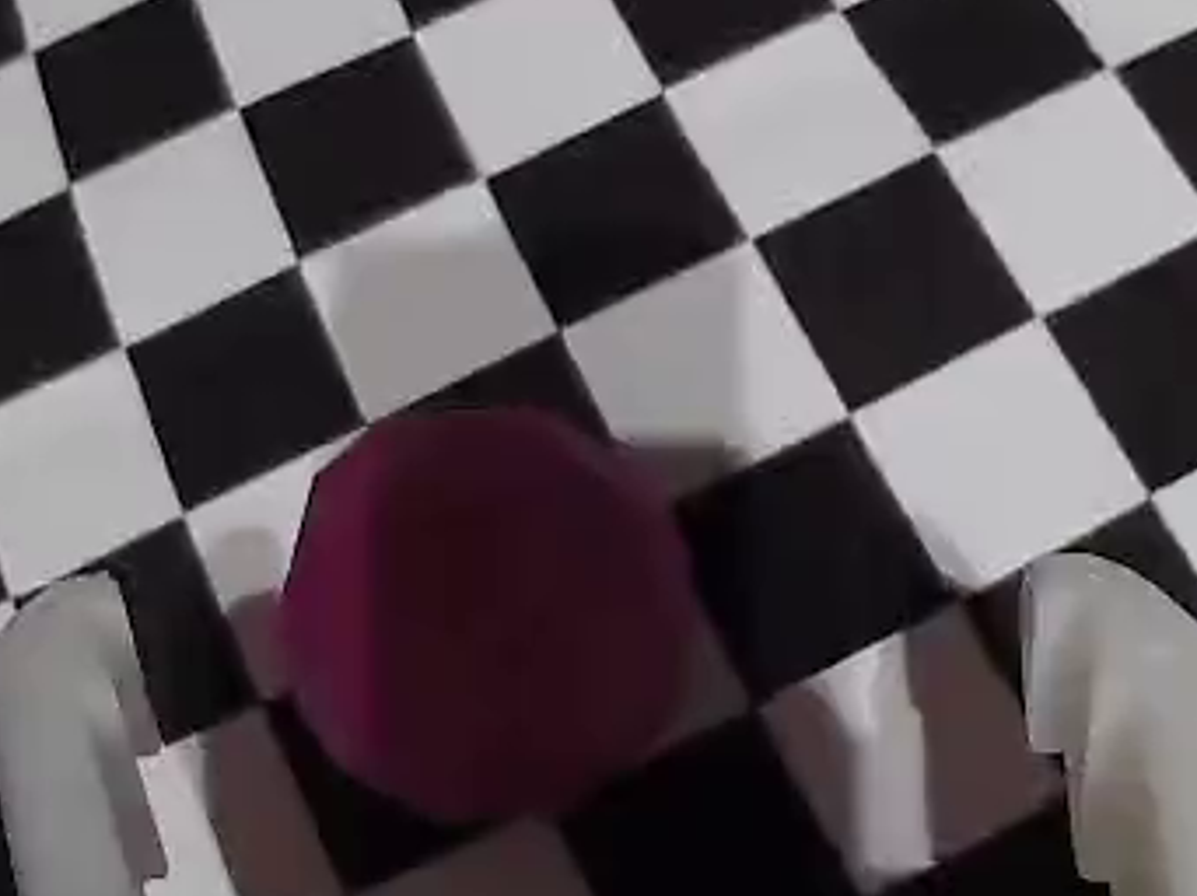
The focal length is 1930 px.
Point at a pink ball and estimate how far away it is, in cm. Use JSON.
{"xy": [488, 600], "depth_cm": 14.1}
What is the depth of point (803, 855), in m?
0.160
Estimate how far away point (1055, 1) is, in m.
0.197
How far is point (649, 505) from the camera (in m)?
0.152
